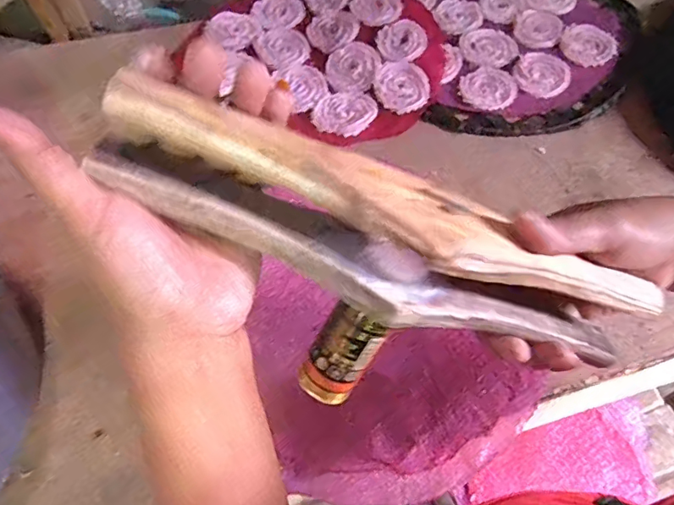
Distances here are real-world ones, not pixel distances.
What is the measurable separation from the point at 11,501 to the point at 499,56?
73.5 centimetres

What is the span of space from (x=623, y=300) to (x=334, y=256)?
0.159 meters

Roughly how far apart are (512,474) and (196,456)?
2.981 ft

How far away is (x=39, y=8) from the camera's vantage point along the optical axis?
2.470ft

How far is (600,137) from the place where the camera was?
61.3cm

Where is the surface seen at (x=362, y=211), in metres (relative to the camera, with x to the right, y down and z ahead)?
(0.011, -0.017, 0.211)

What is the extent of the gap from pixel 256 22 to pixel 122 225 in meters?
0.609

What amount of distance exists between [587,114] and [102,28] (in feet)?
2.493

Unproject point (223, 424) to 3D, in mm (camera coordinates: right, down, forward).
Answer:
(-53, 82, 239)

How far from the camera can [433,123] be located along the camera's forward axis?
2.062 feet

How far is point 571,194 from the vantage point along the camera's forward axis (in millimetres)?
573

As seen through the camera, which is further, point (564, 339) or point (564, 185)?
point (564, 185)

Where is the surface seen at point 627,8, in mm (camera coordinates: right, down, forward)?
(425, -357, 710)

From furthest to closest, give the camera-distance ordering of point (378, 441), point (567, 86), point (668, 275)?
point (567, 86), point (378, 441), point (668, 275)

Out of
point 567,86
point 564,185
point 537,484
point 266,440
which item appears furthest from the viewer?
point 537,484

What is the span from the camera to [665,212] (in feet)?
0.904

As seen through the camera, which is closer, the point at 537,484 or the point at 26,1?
the point at 26,1

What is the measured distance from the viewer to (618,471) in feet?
3.151

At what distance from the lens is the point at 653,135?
23.63 inches

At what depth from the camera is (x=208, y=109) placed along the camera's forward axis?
0.203 metres

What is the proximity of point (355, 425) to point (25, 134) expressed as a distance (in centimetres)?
34.3

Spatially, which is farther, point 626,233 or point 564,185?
point 564,185

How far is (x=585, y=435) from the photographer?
39.32 inches
